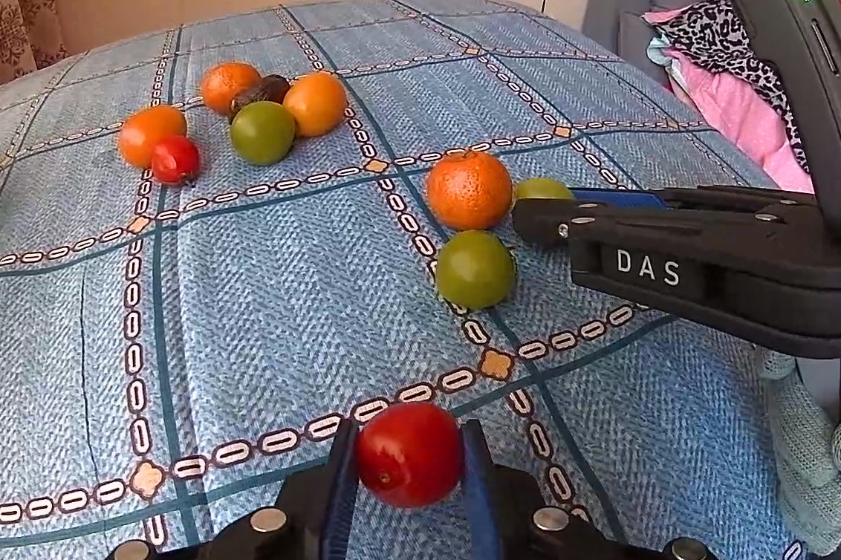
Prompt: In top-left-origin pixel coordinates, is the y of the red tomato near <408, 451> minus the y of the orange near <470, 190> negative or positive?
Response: positive

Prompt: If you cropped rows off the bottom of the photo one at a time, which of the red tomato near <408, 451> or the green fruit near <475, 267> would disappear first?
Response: the red tomato

